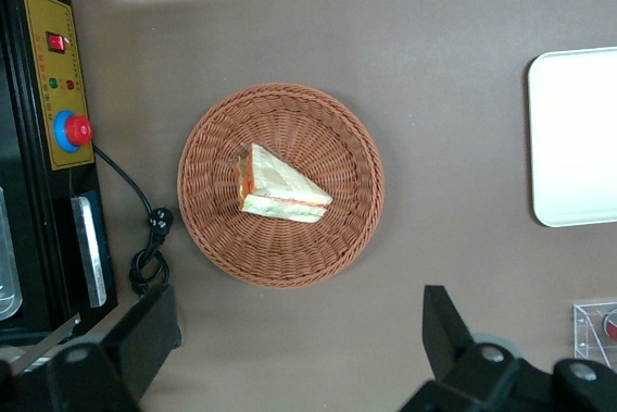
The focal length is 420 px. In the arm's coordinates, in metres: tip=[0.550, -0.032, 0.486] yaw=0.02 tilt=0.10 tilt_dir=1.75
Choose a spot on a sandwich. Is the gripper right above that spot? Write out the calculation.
Sandwich: pixel (279, 187)
Spot straight below the gripper: (329, 169)
Gap right in the picture ≈ -0.063 m
Gap up in the picture ≈ -0.014 m
Picture right, in the arm's axes = (cos(yaw), sin(yaw)) = (cos(0.02), sin(0.02)) = (1.000, 0.020)
Picture up, in the arm's axes = (-sin(yaw), cos(yaw)) = (-0.020, 1.000)
Move = gap right × picture right + gap up × picture up = -0.063 × (1.000, 0.020) + (-0.014) × (-0.020, 1.000) = (-0.063, -0.015) m
Target = tip + move = (0.550, -0.032) + (-0.063, -0.015) = (0.487, -0.047) m
Length of the move = √((-0.063)² + (-0.015)²) = 0.065 m
Lined up (within 0.02 m)? 0.065 ≥ 0.02, so no
